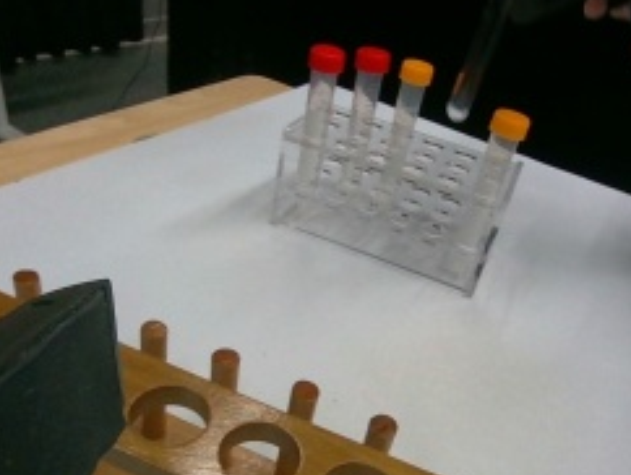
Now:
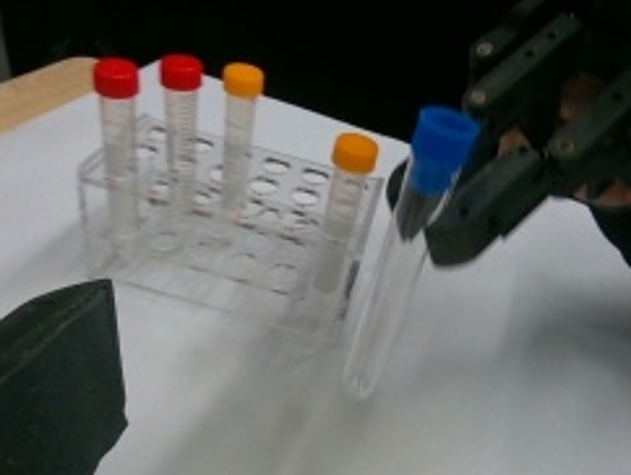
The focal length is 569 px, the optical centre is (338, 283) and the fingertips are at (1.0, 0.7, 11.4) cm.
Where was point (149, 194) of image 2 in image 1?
[332, 157]
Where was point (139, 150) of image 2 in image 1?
[329, 122]
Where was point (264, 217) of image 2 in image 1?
[423, 181]
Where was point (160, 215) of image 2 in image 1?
[336, 176]
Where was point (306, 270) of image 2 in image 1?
[453, 228]
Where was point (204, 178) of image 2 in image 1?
[374, 151]
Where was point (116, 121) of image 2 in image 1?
[319, 93]
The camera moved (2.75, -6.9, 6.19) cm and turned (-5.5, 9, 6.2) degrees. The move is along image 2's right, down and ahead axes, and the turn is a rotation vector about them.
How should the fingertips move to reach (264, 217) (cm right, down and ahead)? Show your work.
Match in image 1: (423, 181)
Lens distortion: small
Without the rotation = (423, 181) rotated by (5.5, -9, -6.2) degrees = (319, 121)
Shift in y = 121 - 217 = -96 px
Pixels from centre = 121 - 283 = -162 px
Depth = (focal length × move down - pixels from centre × move ahead) / shift = (569 × (-6.9) - (-162) × 6.19) / (-96) = (-3926.1 - (-1002.78)) / (-96) = -2923.32 / (-96) = 30.5 cm
Right of the camera = (x - centre x) × depth / focal length = (264 - 338) × 30.5 / 569 = -4.0 cm
Down from the camera = (y - centre y) × depth / focal length = (217 - 283) × 30.5 / 569 = -3.5 cm
Offset = (right, down, depth) - fingertips = (-4.0, -3.5, 30.5) - (1.0, 0.7, 11.4) = (-5.0, -4.2, 19.1) cm
Between the fingers? no
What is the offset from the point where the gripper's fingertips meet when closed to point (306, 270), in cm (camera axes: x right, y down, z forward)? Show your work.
Match in image 1: (453, 228)
Lens distortion: small
Without the rotation = (453, 228) rotated by (5.5, -9, -6.2) degrees = (354, 166)
Shift in y = 166 - 270 = -104 px
Pixels from centre = 166 - 283 = -117 px
Depth = (focal length × move down - pixels from centre × move ahead) / shift = (569 × (-6.9) - (-117) × 6.19) / (-104) = (-3926.1 - (-724.23)) / (-104) = -3201.87 / (-104) = 30.8 cm
Right of the camera = (x - centre x) × depth / focal length = (306 - 338) × 30.8 / 569 = -1.7 cm
Down from the camera = (y - centre y) × depth / focal length = (270 - 283) × 30.8 / 569 = -0.7 cm
Offset = (right, down, depth) - fingertips = (-1.7, -0.7, 30.8) - (1.0, 0.7, 11.4) = (-2.7, -1.4, 19.4) cm
Between the fingers? no
